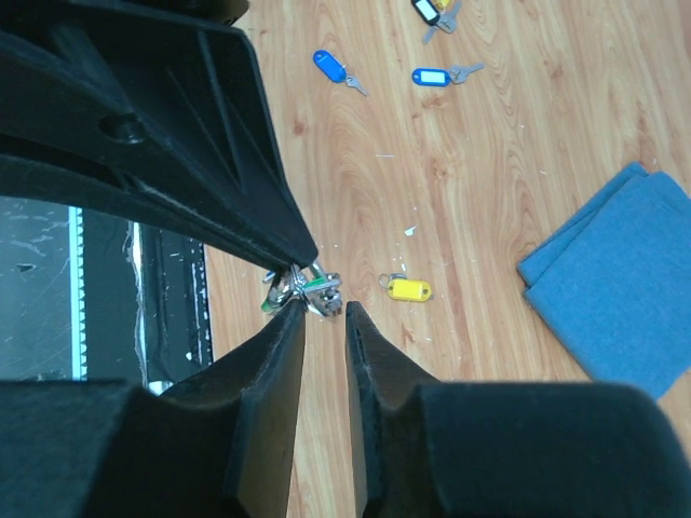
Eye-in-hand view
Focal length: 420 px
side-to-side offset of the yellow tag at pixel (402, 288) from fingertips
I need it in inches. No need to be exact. right 3 inches
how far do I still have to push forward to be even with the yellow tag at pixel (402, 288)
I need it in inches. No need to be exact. 7 inches
